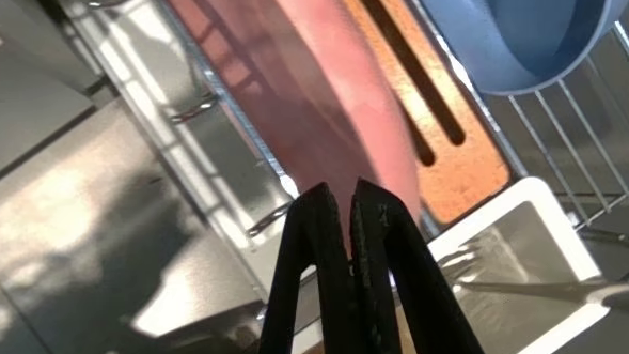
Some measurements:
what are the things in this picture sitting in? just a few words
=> a metal wire dish rack
Let me know the depth of point (125,305). In millimeters, please. Leave out the unit.
=> 884
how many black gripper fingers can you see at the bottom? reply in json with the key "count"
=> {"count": 2}
What margin of depth does point (97,182) have over point (474,196) (millimeters)? Leave out the unit.
=> 533
What's the camera's distance to the white cutlery box at pixel (530,277) (millimeters)? Leave out the unit.
=> 360
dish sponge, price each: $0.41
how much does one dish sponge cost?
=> one dish sponge costs $0.41.
whether point (13,237) is farther from the viewer than the point at pixel (403,62)
=> Yes.
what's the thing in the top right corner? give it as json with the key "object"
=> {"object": "blue bowl"}
